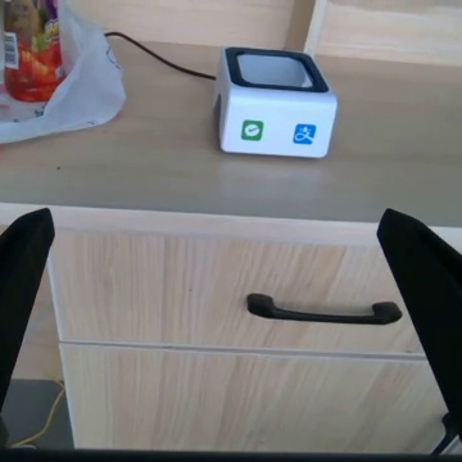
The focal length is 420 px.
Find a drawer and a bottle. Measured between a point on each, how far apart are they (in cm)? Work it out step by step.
Drawer: at (153, 289), depth ≈ 35.3 cm
Bottle: at (32, 72), depth ≈ 43.0 cm
Difference across the image ≈ 25.1 cm
Depth difference = 43.0 − 35.3 = 7.7 cm
Distance = √(difference across the image² + depth difference²) = √(25.1² + 7.7²) = 26.3 cm
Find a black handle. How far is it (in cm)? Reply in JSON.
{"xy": [386, 315], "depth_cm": 36.1}
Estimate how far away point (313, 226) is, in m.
0.31
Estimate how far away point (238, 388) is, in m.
0.44
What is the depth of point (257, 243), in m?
0.32
